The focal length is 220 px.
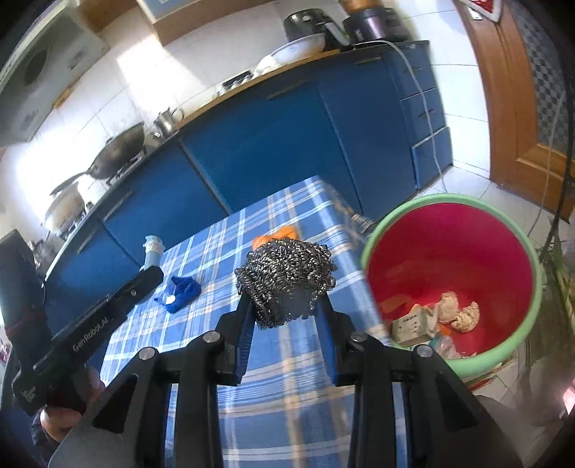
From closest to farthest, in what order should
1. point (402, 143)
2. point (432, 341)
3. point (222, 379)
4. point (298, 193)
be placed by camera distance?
1. point (222, 379)
2. point (432, 341)
3. point (298, 193)
4. point (402, 143)

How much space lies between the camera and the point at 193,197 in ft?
2.127

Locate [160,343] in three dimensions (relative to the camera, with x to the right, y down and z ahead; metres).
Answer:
(-0.200, 0.170, 0.285)

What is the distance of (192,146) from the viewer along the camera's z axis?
1.887 feet

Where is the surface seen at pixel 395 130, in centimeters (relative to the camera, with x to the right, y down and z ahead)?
(48.7, -47.3, 79.9)

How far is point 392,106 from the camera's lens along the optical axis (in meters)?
0.738

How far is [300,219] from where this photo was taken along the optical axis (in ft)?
1.147

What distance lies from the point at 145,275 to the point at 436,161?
134.3 cm

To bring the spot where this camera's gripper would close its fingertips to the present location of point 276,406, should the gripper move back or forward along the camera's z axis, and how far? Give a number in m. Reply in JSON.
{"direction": "forward", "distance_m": 0.025}

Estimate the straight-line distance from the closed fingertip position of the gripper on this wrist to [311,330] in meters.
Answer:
0.092

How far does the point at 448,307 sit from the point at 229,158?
0.694 metres

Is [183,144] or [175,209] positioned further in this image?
[175,209]

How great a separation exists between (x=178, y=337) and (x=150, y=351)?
0.269 meters

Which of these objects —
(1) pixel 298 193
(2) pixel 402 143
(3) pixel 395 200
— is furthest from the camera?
(3) pixel 395 200

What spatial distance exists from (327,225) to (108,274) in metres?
0.802

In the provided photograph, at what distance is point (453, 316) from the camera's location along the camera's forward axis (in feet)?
1.046

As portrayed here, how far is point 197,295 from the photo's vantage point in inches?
12.93

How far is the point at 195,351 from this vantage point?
6.5 centimetres

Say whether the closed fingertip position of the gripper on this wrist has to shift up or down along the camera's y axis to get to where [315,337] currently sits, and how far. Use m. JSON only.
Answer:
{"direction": "down", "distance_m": 0.058}

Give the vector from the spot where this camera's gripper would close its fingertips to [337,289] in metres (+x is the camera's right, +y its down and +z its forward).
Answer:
(0.054, 0.017, 0.092)

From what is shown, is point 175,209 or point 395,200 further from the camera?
point 395,200

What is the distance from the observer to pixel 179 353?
6.8 centimetres

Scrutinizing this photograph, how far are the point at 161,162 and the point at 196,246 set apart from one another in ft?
1.018

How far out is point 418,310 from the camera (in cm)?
32.7

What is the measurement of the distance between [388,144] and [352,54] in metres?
0.419

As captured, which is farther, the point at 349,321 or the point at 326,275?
the point at 326,275

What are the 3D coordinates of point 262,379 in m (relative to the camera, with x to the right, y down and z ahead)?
(-0.022, 0.136, 0.181)
